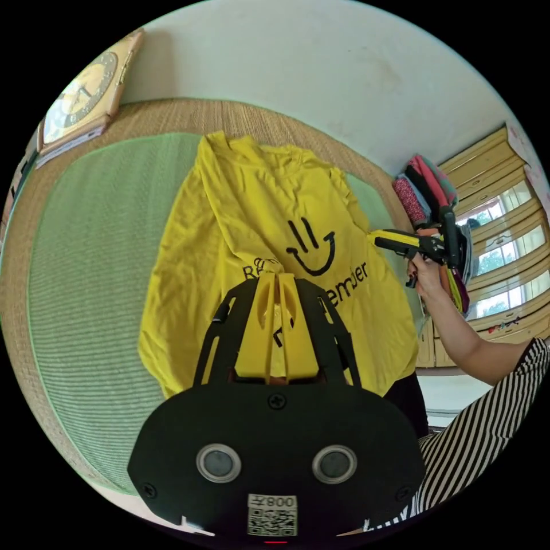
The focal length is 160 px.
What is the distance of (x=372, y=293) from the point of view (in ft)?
1.032

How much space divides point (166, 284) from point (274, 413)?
171 millimetres

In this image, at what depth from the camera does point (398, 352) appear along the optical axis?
0.325 metres

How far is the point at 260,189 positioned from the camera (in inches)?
9.58

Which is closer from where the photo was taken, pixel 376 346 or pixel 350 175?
pixel 376 346

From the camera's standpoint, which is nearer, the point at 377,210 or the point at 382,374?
the point at 382,374

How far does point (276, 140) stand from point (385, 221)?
17.72 inches

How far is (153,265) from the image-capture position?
0.159 meters

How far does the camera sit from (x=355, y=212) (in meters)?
0.377

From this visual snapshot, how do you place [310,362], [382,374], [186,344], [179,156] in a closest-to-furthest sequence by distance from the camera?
[310,362] → [186,344] → [179,156] → [382,374]

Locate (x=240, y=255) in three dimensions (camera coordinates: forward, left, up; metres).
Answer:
(0.201, 0.047, 0.032)

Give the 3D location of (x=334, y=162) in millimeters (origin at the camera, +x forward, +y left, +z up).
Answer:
(417, -181, 375)

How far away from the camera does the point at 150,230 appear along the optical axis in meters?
0.163

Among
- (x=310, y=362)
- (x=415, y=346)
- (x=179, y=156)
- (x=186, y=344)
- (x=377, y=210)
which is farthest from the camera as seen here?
(x=377, y=210)

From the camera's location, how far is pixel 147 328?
0.128m

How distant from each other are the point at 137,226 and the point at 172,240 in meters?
0.060

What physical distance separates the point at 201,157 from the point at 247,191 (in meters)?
0.105

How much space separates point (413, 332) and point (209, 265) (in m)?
0.562

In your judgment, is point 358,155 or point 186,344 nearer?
point 186,344

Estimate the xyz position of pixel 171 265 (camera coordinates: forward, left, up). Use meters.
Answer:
(0.162, 0.123, 0.017)

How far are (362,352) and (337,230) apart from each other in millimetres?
246

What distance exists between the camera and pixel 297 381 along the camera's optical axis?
0.198 feet

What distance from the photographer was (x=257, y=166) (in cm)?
25.6
